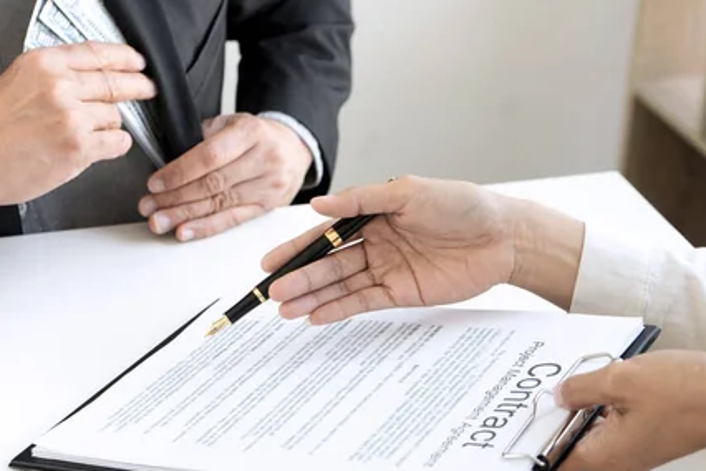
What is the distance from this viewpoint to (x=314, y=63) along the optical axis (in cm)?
150

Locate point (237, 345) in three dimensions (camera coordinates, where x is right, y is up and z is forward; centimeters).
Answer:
(-10, -9, 101)

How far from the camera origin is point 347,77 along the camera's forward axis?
1539 millimetres

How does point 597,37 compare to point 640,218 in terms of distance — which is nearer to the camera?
point 640,218

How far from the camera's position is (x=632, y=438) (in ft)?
2.75

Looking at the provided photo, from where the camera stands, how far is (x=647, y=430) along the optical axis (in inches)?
32.9

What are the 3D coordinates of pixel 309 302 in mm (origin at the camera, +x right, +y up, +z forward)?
(-37, -57, 1036)

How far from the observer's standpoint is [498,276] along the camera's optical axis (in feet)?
3.54

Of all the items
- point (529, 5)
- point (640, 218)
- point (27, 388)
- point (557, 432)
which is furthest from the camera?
point (529, 5)

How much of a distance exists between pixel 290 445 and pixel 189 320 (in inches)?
9.8

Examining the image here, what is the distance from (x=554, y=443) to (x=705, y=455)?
0.58ft

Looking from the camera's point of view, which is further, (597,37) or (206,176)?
(597,37)

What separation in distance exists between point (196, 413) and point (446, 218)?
29 cm

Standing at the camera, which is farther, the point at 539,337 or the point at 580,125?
the point at 580,125

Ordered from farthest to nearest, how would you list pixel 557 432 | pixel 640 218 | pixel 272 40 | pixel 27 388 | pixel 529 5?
pixel 529 5 → pixel 272 40 → pixel 640 218 → pixel 27 388 → pixel 557 432

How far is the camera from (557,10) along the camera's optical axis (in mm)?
2448

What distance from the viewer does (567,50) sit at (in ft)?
8.20

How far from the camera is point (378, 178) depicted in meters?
2.54

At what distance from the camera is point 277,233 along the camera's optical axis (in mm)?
1264

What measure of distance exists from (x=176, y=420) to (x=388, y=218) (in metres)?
0.28

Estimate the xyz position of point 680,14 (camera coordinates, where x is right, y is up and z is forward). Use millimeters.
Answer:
(604, 409, 2247)

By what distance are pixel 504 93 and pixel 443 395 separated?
168 cm

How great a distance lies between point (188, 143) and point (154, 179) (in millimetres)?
63
